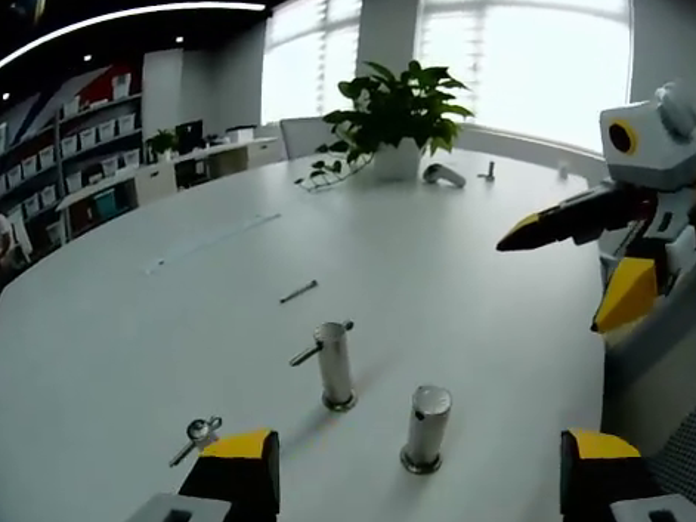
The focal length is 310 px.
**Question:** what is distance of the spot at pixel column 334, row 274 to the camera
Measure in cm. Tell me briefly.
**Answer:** Estimated at 38.4 centimeters.

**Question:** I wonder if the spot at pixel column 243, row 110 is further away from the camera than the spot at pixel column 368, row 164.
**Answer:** yes

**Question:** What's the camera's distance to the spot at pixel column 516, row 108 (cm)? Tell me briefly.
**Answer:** I'd say 189.2 centimeters.

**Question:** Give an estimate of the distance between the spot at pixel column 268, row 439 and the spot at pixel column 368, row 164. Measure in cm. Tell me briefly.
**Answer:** About 100.4 centimeters apart.

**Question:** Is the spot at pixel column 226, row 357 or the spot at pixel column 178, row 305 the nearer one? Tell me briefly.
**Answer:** The spot at pixel column 226, row 357, I think.

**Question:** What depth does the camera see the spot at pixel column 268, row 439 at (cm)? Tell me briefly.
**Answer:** Its depth is about 9.7 centimeters.

